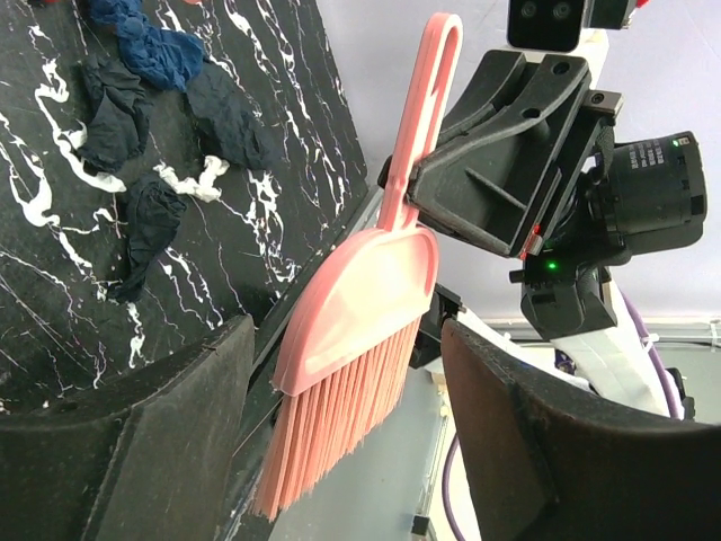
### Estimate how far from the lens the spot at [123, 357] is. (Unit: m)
0.278

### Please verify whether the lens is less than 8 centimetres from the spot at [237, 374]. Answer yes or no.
no

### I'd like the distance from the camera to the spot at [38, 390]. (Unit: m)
0.232

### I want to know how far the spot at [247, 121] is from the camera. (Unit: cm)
39.1

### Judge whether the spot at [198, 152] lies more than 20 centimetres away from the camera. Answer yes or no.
yes

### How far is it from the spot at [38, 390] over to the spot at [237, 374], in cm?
17.0

